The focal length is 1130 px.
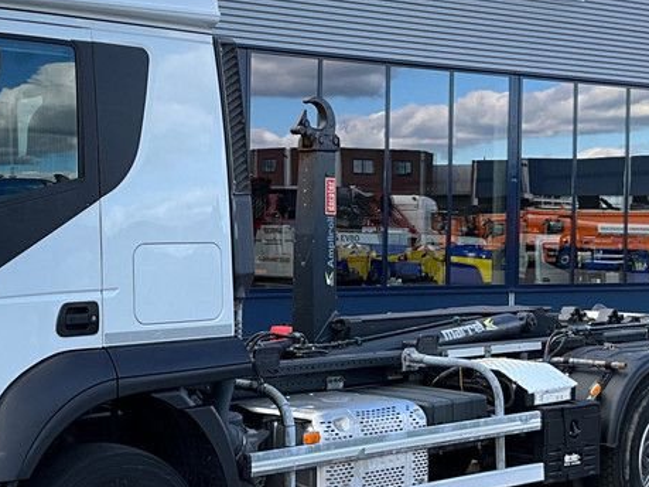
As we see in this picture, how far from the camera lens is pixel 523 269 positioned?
1957 cm

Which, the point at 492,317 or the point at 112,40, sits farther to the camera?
the point at 492,317

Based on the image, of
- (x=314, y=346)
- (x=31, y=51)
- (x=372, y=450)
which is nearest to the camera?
(x=31, y=51)

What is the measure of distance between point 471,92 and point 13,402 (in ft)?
50.5

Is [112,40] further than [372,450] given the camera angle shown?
No

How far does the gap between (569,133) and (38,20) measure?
16.6m

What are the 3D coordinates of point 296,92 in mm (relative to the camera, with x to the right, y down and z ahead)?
(-431, -2238, 16867)

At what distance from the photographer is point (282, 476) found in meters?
5.20

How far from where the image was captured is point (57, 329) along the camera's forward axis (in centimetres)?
427

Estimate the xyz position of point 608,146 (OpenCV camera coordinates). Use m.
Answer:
(4.94, -1.70, 20.59)

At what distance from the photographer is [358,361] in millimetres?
6354

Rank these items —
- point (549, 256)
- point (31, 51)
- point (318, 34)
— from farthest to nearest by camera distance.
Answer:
point (549, 256)
point (318, 34)
point (31, 51)

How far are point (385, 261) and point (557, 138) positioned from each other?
4401 mm

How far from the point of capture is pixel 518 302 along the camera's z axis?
19542 mm

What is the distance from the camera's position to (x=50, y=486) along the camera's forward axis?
4.21 meters

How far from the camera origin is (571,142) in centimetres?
2012

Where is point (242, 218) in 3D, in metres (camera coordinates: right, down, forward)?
(-0.37, -0.11, 5.04)

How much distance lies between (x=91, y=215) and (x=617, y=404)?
365cm

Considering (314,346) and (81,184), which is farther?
(314,346)

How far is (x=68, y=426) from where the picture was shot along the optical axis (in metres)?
4.41

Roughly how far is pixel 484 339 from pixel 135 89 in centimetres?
347

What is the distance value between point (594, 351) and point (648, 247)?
14.6 m

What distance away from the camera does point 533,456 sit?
647 cm
